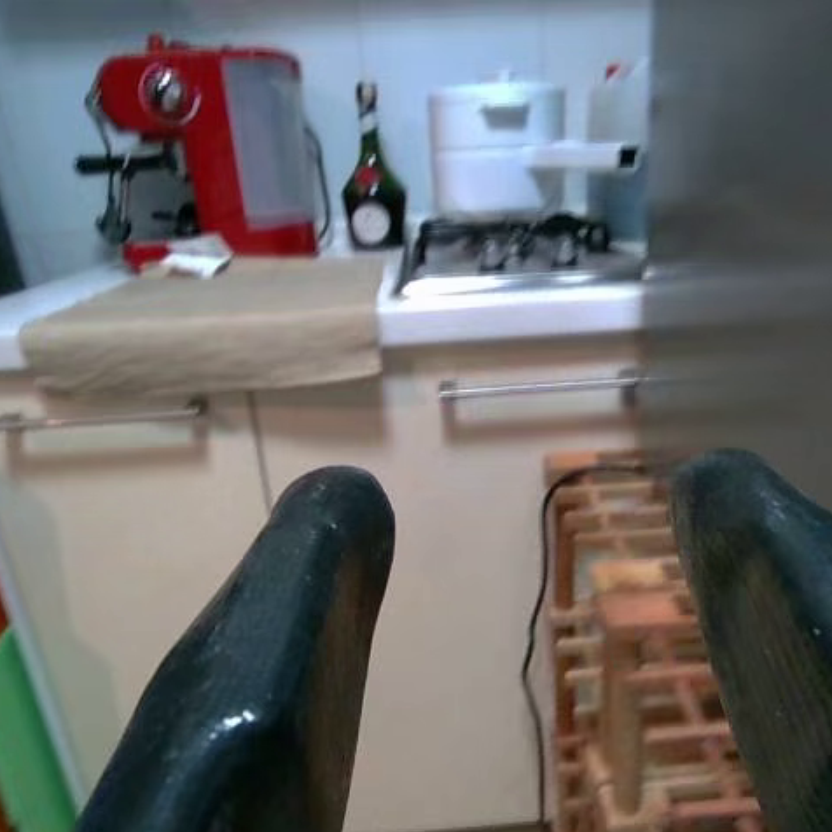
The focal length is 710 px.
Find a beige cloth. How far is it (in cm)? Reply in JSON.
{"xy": [212, 324], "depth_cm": 65.8}
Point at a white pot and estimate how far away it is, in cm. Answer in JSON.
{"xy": [495, 149], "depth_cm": 90.0}
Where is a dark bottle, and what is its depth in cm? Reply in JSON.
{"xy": [366, 173], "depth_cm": 103.3}
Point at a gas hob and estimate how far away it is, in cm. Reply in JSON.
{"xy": [520, 252], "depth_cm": 80.1}
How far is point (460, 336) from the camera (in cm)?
67.7
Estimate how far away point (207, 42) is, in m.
1.050
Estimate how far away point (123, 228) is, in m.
0.982
